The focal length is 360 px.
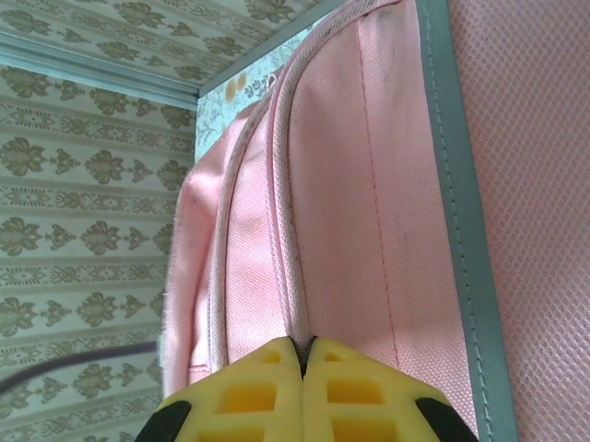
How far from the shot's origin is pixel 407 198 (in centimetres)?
12.1

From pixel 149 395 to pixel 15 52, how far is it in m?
0.70

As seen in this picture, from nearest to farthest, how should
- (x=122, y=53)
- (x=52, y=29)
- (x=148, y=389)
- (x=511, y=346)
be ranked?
(x=511, y=346) → (x=52, y=29) → (x=122, y=53) → (x=148, y=389)

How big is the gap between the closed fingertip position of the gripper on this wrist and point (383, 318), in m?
0.04

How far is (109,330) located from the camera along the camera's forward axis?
71.6cm

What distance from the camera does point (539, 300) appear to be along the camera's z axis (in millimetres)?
104

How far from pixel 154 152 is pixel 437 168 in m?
0.76

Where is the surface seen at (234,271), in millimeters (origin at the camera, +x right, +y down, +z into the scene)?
(-20, 16, 115)

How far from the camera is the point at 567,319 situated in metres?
0.10

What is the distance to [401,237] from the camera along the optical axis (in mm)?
121

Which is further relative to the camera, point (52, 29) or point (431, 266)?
point (52, 29)

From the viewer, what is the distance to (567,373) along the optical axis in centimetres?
10.0

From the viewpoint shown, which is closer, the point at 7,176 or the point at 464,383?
the point at 464,383

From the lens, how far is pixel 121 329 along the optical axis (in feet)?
2.39

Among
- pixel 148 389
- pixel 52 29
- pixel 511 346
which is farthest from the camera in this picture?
pixel 148 389

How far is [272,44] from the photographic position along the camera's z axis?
539 millimetres

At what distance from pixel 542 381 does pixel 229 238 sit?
0.333ft

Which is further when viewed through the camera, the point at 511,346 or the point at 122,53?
the point at 122,53

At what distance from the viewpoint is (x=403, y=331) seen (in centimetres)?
12.0

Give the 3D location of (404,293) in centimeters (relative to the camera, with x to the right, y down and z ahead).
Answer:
(3.6, 2.4, 12.0)

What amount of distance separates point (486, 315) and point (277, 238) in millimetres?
68

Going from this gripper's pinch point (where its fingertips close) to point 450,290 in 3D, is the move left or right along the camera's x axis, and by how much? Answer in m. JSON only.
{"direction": "right", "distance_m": 0.047}

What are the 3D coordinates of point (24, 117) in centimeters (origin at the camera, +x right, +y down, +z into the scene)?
(-48.4, -18.3, 63.0)

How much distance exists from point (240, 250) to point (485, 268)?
0.08 m

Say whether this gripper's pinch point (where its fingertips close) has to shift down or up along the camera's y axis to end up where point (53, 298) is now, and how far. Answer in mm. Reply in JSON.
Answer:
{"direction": "down", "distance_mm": 109}

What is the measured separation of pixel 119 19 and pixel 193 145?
315 millimetres

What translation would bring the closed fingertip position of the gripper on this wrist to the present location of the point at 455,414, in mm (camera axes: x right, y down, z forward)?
(24, -4, -36)
